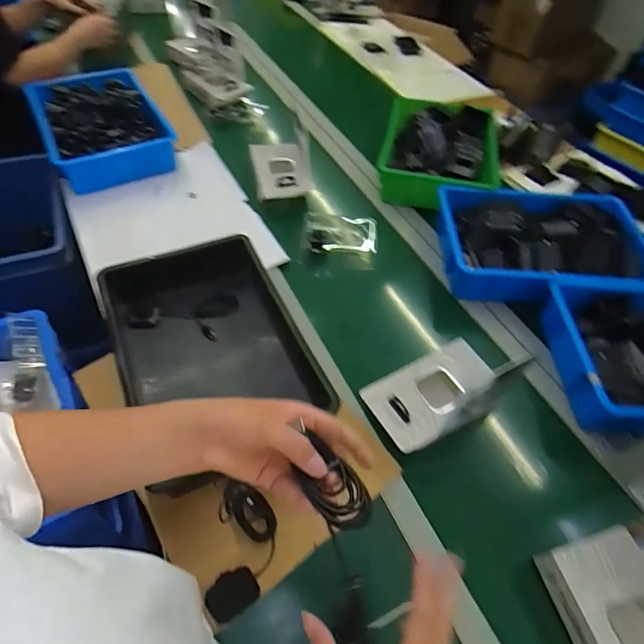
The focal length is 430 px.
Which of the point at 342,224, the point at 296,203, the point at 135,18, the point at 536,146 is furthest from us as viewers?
the point at 135,18

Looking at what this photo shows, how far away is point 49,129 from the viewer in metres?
1.06

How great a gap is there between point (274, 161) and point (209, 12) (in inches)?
29.20

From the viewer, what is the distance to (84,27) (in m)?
1.38

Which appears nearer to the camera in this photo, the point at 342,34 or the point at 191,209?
the point at 191,209

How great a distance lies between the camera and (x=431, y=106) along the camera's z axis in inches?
47.68

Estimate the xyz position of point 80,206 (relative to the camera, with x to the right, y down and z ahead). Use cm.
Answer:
(-57.7, -27.5, 102.3)

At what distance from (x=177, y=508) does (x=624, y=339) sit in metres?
0.81

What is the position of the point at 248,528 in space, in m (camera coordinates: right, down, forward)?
(-0.099, 0.278, 0.577)

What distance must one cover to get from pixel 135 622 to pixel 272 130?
1.26m

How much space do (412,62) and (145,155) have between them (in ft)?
3.83

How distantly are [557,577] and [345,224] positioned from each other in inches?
28.40

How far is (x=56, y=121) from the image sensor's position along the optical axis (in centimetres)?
109.3

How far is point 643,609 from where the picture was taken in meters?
0.52

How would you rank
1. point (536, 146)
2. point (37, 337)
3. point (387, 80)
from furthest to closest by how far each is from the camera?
point (387, 80)
point (536, 146)
point (37, 337)

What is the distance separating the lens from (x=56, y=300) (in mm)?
1009

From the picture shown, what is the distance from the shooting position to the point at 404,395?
67.2cm

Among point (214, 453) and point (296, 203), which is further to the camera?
point (296, 203)

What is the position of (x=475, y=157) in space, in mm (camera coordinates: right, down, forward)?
(393, -420, 1091)

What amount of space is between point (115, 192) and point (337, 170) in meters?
0.55

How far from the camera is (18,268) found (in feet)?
3.04

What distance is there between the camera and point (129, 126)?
1.06 m

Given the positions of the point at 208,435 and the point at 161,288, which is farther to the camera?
the point at 161,288
